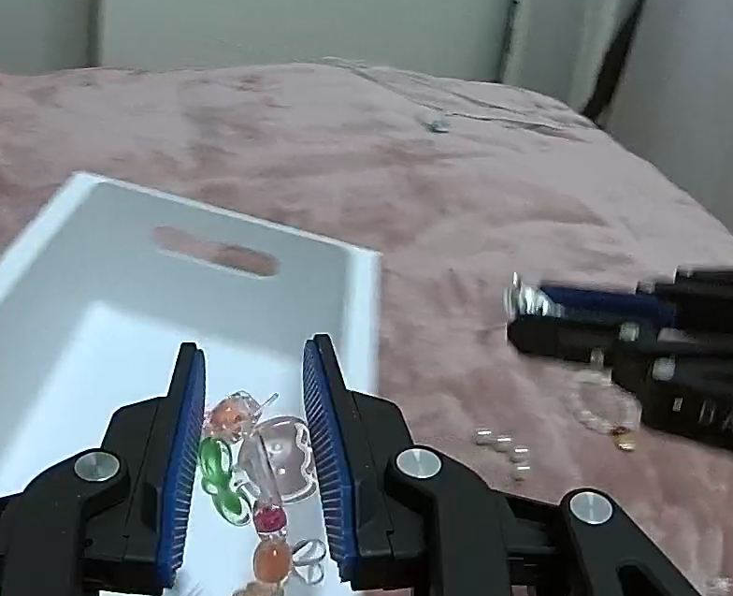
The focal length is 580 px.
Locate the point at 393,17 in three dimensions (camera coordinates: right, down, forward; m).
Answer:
(0.096, -0.743, 1.418)

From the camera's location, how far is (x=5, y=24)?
116.0 centimetres

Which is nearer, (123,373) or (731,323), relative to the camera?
(731,323)

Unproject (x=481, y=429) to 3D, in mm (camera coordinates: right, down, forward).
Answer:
(82, 92, 391)

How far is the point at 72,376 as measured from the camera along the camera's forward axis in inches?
12.42

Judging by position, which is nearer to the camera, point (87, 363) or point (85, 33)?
point (87, 363)

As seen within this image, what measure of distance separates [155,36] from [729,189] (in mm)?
1752

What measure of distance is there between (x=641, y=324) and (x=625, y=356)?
0.02m

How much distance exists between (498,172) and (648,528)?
446mm

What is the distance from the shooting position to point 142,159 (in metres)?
0.51

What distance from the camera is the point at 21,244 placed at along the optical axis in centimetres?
24.4

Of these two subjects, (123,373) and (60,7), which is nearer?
(123,373)

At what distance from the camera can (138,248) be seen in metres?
0.34

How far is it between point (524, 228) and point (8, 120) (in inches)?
22.21

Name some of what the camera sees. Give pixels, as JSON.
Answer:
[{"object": "pearl bracelet", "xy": [598, 411]}, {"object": "white box", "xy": [337, 307]}, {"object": "colourful bead bracelet", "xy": [262, 515]}]

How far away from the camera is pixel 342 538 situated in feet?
0.24

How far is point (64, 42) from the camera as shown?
1.28 metres

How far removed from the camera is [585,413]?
429 millimetres
